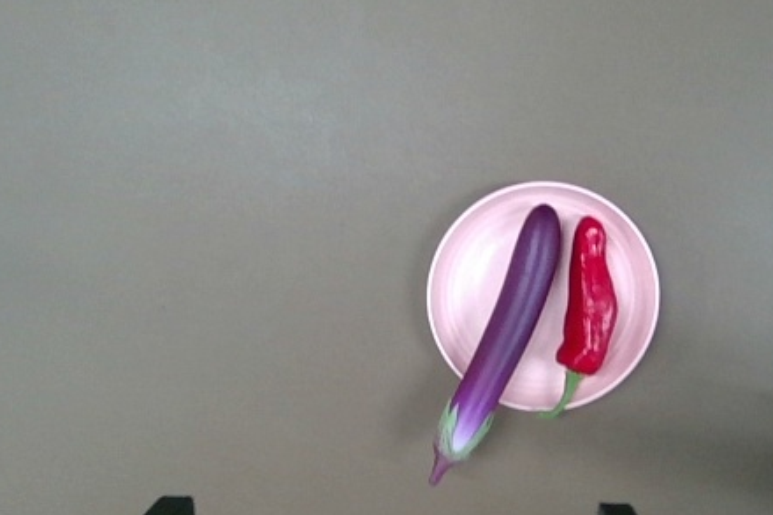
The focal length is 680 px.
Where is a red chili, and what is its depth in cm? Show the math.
Pixel: (592, 299)
Edge pixels: (577, 387), (603, 227)
Size in pixels = sqrt((603 - 577)**2 + (387 - 227)**2) = 162 px
Physical size ~ 13.9 cm
Depth = focal length * physical size / size in pixels = 680 * 13.9 / 162 = 58.3 cm
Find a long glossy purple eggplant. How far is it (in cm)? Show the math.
Pixel: (466, 419)
Edge pixels: (446, 471), (555, 214)
Size in pixels = sqrt((555 - 446)**2 + (471 - 214)**2) = 279 px
Physical size ~ 22.9 cm
Depth = focal length * physical size / size in pixels = 680 * 22.9 / 279 = 55.8 cm
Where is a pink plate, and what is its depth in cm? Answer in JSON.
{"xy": [475, 252], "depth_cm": 60.0}
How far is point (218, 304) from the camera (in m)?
0.632
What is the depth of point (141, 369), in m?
0.644
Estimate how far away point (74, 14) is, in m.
0.614
